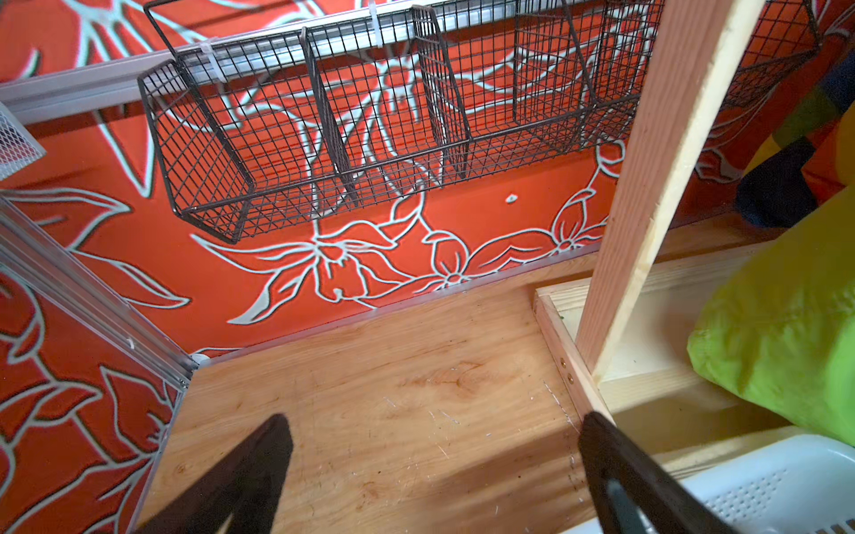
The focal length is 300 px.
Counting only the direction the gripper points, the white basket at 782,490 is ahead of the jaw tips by 0.08 m.
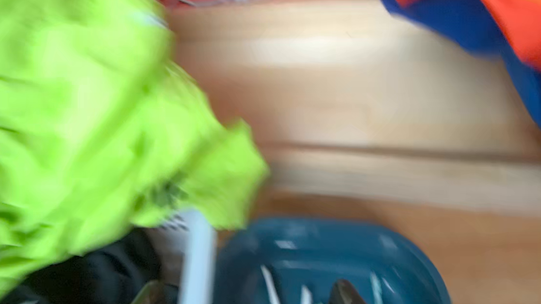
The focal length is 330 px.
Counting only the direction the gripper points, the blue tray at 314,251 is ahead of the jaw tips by 0.14 m.
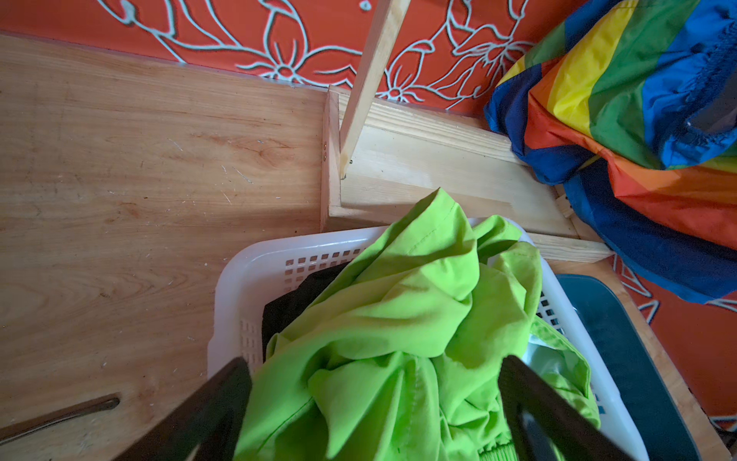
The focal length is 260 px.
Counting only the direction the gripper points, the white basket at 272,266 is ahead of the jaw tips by 0.11 m.
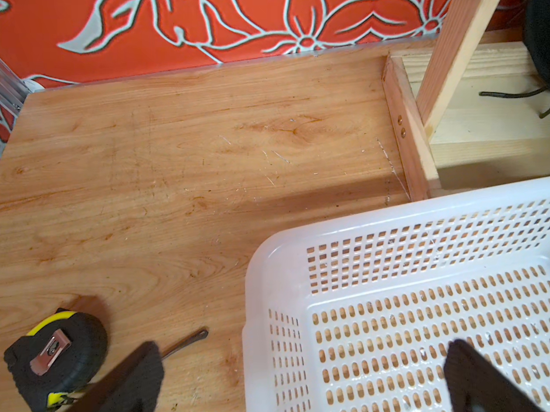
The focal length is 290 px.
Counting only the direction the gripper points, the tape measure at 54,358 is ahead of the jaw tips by 0.11 m.
